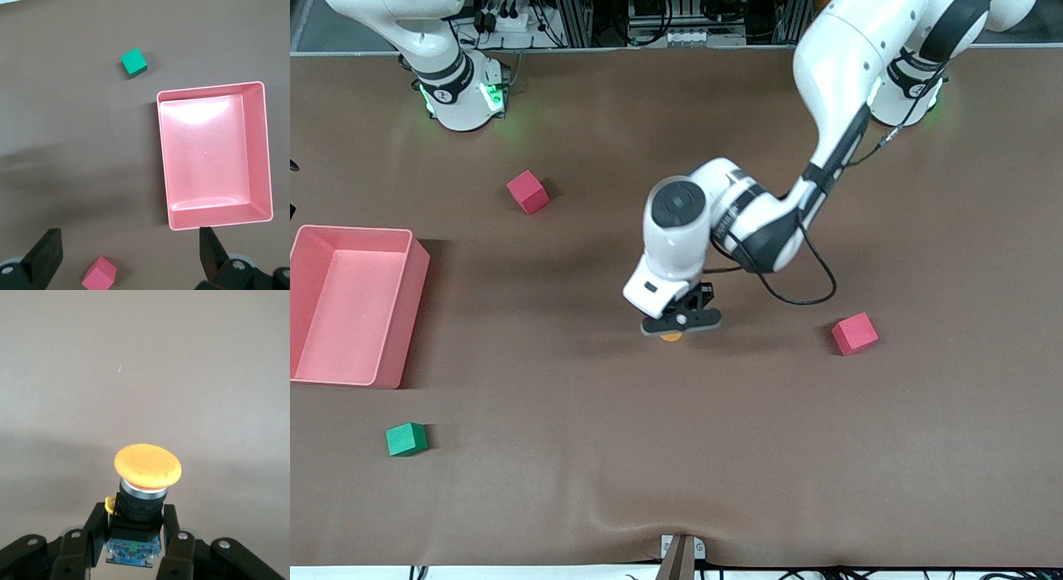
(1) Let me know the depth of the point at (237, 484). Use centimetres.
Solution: 28.8 cm
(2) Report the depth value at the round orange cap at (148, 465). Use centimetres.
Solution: 13.4 cm
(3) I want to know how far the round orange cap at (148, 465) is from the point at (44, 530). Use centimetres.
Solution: 21.1 cm
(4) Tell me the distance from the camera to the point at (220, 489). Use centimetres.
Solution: 28.7 cm
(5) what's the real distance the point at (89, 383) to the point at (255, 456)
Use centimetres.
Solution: 22.1 cm
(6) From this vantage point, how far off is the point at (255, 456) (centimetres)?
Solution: 28.8 cm
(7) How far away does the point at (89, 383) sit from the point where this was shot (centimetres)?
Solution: 27.8 cm
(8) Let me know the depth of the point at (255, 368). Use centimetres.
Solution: 28.6 cm
